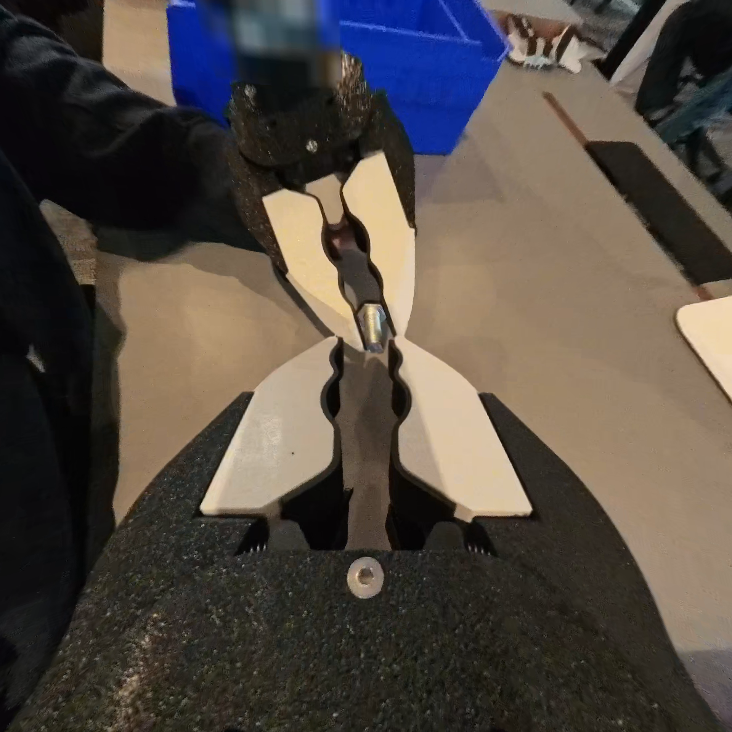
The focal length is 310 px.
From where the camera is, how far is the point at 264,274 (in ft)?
0.84

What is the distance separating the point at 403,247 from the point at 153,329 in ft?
0.62

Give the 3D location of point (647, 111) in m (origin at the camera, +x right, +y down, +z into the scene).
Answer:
(1.547, -1.398, 1.687)

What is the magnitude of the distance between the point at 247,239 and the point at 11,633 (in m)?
0.26

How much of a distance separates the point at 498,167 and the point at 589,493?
0.43 m

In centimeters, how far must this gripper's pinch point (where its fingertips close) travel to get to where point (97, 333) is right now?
19.9

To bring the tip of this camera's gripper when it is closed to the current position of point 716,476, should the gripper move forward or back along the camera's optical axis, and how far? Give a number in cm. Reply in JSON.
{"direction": "forward", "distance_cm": 11.5}

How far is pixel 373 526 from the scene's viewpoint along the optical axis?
196 mm

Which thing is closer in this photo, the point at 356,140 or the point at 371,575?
the point at 371,575

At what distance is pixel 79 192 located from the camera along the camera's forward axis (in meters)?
0.22

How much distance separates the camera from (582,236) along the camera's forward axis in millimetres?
354

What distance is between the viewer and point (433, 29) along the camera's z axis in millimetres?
362

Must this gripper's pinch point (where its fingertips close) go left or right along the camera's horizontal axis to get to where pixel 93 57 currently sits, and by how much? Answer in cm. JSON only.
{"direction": "left", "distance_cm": 62.6}

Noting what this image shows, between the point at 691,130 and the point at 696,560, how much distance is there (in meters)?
2.15

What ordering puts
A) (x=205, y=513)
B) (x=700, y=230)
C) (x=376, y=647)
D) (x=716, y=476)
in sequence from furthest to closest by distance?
1. (x=700, y=230)
2. (x=716, y=476)
3. (x=205, y=513)
4. (x=376, y=647)

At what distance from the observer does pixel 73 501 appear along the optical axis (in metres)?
0.16

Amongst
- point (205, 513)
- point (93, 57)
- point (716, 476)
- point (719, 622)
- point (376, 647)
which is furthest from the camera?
point (93, 57)

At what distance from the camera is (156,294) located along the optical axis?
23.2cm

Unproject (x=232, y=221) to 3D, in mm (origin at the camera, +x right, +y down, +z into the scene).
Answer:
(-105, -114, 241)

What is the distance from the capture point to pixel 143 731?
35 mm

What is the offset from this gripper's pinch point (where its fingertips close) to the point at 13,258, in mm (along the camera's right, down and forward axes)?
(-167, -40, 3)

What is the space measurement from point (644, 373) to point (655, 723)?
34.3 centimetres

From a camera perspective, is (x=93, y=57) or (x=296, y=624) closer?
(x=296, y=624)

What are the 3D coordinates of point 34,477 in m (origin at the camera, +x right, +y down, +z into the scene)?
(-0.147, 0.049, 0.136)

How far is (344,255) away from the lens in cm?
28.1

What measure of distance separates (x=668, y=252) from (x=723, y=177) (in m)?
2.65

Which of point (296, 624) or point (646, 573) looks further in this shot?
point (646, 573)
